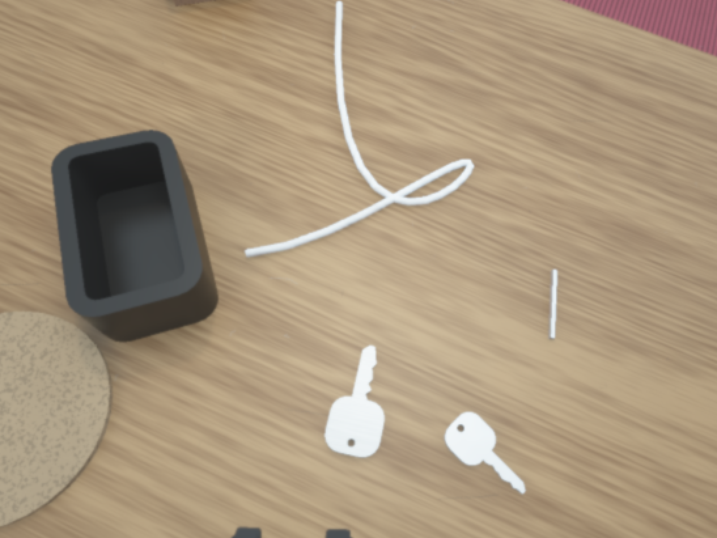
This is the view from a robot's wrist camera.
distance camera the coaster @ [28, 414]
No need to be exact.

24 cm

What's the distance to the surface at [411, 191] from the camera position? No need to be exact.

31 cm

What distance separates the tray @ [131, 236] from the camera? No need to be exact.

28 cm

